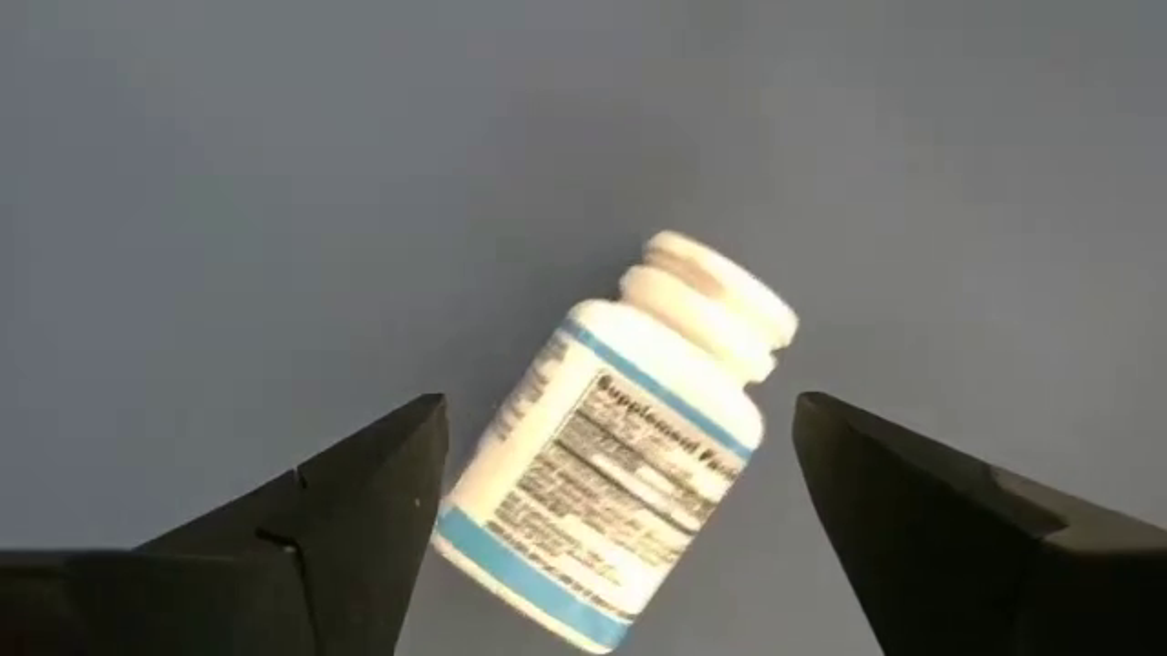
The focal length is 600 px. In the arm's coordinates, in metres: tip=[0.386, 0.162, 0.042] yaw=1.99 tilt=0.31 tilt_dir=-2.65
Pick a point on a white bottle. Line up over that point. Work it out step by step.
White bottle: pixel (622, 438)
Spot straight below the gripper: (637, 419)
Offset right in the image ≈ -0.003 m
Offset up in the image ≈ -0.003 m
Image right, in the arm's axes = (cos(yaw), sin(yaw)) = (cos(1.99), sin(1.99)) = (-0.407, 0.913)
Image up, in the arm's axes = (-sin(yaw), cos(yaw)) = (-0.913, -0.407)
Move = offset right × image right + offset up × image up = -0.003 × (-0.407, 0.913) + (-0.003) × (-0.913, -0.407) = (0.004, -0.002) m
Target = tip + move = (0.386, 0.162) + (0.004, -0.002) = (0.390, 0.160) m
Distance to move = √(0.004² + (-0.002)²) = 0.004 m
Lined up already (within 0.02 m)? 0.004 < 0.02, so yes
